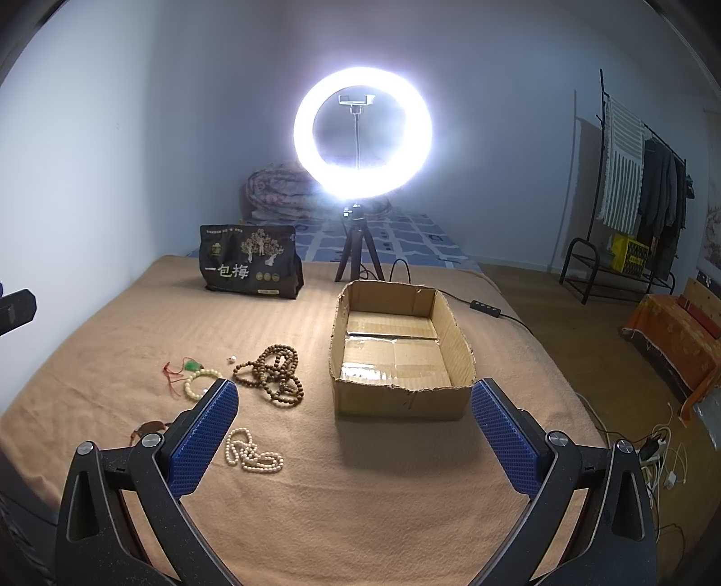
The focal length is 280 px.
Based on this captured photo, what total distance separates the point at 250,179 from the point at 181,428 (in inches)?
52.31

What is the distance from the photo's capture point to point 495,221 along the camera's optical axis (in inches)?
68.13

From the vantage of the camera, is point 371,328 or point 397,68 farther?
point 397,68

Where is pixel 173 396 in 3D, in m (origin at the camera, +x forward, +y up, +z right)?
(0.303, -0.132, -0.247)

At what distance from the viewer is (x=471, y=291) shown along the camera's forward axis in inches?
25.43

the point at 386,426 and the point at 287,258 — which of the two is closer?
the point at 386,426

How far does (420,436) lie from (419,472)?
48mm

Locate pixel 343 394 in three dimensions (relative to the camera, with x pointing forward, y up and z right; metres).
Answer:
(0.284, -0.100, -0.012)

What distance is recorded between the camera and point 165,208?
69.0cm

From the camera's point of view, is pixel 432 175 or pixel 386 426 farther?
pixel 432 175

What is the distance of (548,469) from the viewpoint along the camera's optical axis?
0.172 ft

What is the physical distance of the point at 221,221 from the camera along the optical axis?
107.8 centimetres

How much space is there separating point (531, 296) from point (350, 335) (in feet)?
4.80

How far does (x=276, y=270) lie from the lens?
544mm

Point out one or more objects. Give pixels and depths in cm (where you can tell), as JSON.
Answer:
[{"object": "clothes rack", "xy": [640, 179]}, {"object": "open cardboard box", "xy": [401, 401], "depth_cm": 28.1}]

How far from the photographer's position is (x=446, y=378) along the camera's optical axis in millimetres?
363

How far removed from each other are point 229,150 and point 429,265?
0.99 meters

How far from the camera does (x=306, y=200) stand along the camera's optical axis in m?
1.25
